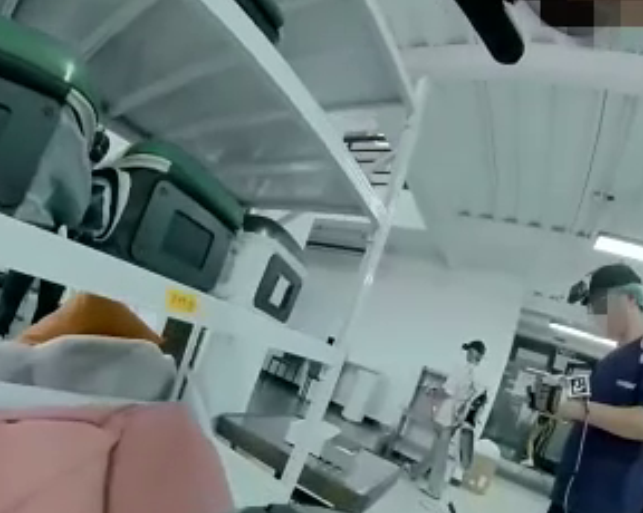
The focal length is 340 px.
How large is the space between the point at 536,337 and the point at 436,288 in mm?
2330

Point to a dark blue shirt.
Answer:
(603, 478)

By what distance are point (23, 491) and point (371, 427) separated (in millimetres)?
4519

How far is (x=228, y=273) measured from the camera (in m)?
0.74

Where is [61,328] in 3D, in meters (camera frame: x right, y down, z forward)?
(-0.815, 0.198, 0.850)

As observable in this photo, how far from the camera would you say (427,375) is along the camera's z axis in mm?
4137

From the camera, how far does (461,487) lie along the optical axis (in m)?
3.24

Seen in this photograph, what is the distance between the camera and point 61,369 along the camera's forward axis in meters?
0.78

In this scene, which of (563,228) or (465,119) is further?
(563,228)

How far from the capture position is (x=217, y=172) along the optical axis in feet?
3.54

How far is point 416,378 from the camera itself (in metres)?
4.18

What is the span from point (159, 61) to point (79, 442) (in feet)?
2.26

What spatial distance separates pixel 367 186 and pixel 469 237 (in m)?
3.27

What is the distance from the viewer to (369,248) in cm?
100.5

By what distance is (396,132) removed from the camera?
2467mm

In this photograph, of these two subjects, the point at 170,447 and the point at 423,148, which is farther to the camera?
the point at 423,148

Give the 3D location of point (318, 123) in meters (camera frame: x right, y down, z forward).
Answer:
(-0.002, -0.261, 0.667)

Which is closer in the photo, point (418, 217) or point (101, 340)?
point (101, 340)
